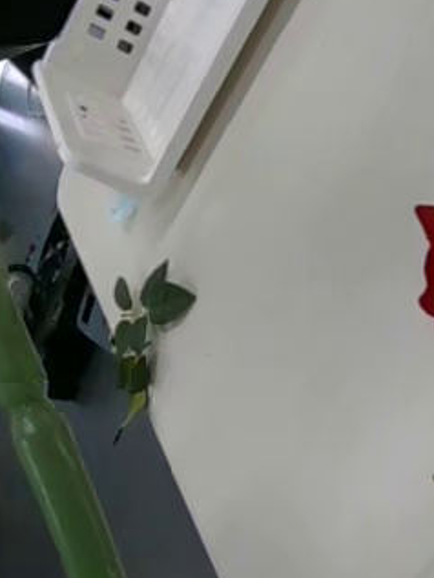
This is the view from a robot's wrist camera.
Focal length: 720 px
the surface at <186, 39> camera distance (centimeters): 86.3
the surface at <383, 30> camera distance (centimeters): 59.2
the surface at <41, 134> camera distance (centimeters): 383.4
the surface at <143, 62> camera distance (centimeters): 95.4
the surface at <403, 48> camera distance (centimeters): 56.5
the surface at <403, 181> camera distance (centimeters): 52.8
